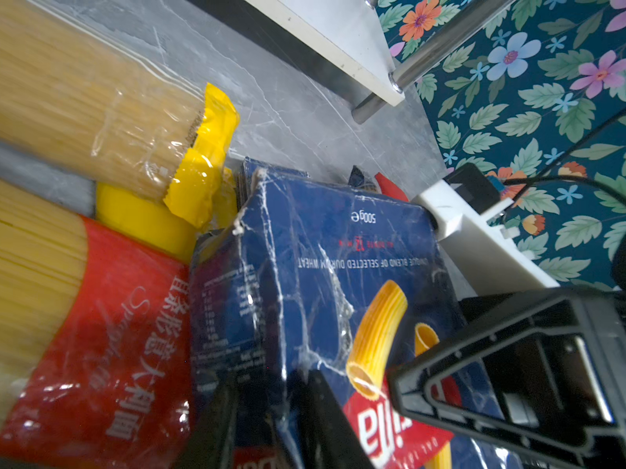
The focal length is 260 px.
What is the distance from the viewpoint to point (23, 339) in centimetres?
7.2

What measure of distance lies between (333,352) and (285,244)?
41mm

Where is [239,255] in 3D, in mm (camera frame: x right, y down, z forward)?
(-26, 7, 90)

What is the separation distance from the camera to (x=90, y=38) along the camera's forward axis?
0.370 feet

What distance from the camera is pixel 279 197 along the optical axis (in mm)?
98

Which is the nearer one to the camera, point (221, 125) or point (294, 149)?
point (221, 125)

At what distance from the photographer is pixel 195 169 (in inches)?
5.26

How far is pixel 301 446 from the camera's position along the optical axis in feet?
0.244

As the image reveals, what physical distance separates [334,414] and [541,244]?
70.4cm

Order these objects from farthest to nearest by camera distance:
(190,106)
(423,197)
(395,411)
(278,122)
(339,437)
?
(278,122) → (423,197) → (190,106) → (395,411) → (339,437)

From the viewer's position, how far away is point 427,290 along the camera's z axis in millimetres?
155

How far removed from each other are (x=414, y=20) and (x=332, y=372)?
781mm

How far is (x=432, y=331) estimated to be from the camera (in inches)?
5.73

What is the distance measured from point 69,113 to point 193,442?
13.5 cm

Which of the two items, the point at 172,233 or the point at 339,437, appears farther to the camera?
the point at 172,233

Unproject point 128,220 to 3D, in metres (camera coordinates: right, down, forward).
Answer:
(-0.098, -0.007, 0.127)

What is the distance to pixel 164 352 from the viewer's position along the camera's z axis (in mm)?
96

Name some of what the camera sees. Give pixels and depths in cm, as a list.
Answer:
- rigatoni pack [319,251]: 10.6 cm
